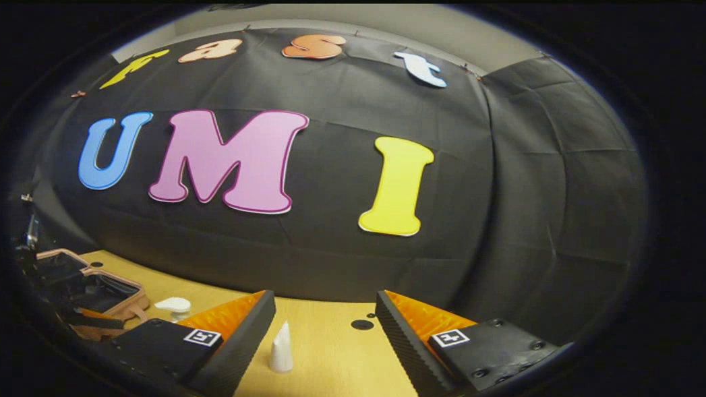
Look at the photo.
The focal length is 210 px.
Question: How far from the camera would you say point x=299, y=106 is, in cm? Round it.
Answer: Approximately 41 centimetres.

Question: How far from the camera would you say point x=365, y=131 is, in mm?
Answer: It's roughly 454 millimetres from the lens.

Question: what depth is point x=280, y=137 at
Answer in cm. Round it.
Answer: It's about 40 centimetres away.

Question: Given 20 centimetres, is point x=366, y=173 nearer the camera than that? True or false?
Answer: False.

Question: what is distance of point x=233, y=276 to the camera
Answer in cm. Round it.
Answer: About 42 centimetres.

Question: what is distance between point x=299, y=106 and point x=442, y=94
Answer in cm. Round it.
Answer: Around 46 centimetres.

